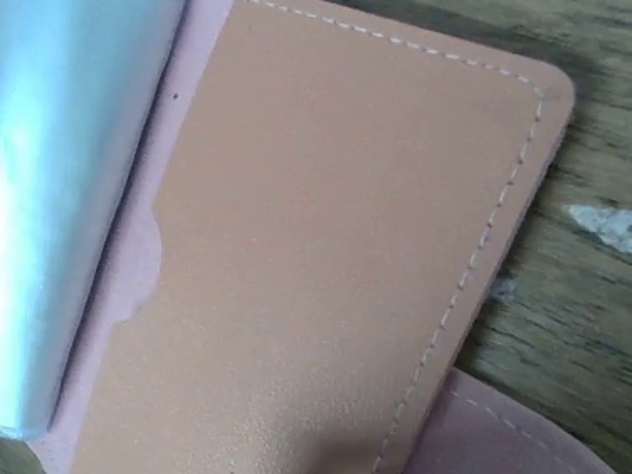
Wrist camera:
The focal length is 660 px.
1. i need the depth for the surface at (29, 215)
11.9 cm
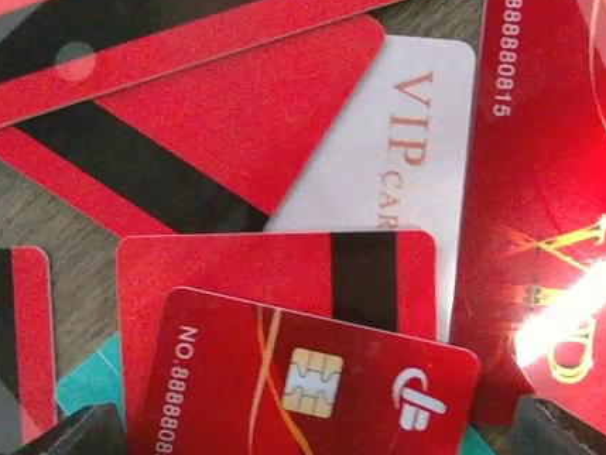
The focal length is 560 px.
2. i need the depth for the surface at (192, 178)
9.5 cm
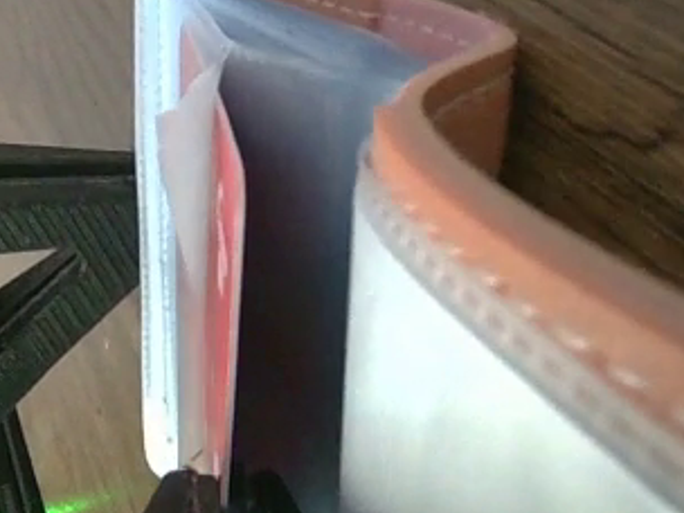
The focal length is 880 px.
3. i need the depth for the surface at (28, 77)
27.1 cm
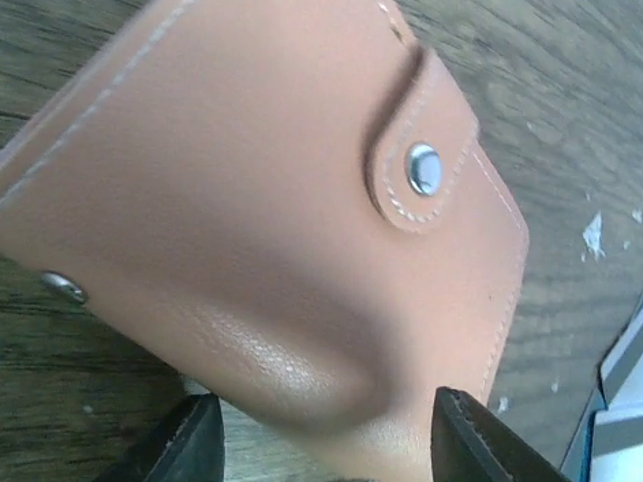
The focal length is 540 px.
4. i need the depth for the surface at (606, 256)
20.8 cm
